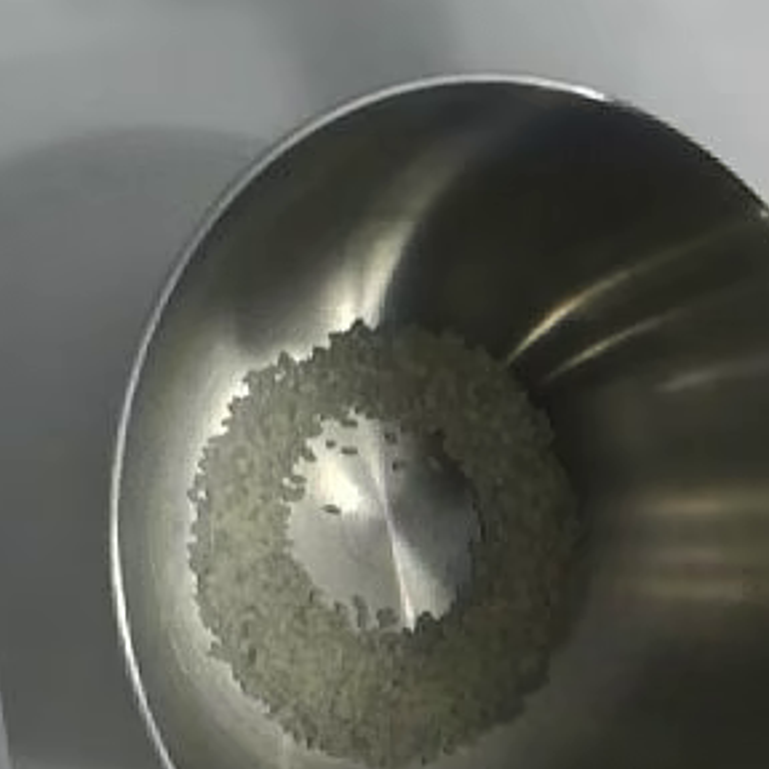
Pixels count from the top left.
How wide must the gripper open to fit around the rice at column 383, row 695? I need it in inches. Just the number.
4.5
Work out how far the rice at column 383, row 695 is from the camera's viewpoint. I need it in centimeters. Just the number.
38.5
